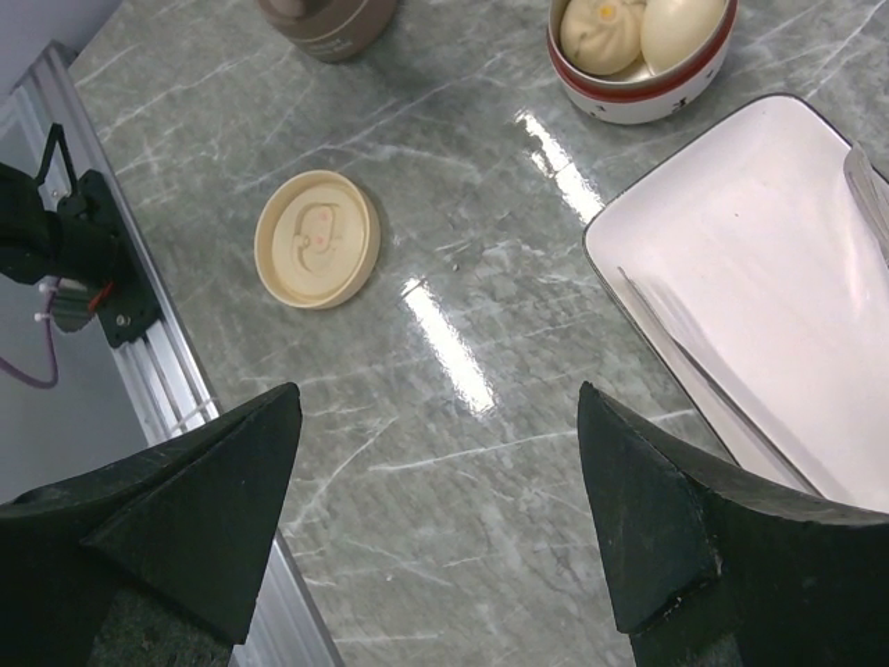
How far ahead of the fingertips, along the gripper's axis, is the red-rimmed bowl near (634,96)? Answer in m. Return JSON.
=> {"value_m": 0.251}
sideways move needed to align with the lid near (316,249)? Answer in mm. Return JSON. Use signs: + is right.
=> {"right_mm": -116}
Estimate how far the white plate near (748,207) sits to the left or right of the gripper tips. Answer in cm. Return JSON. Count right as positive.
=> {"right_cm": 18.8}
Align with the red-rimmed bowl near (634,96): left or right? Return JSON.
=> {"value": "right"}
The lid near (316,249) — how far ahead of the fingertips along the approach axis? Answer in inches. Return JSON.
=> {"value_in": 10.7}
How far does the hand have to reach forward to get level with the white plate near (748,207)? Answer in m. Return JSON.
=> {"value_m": 0.198}
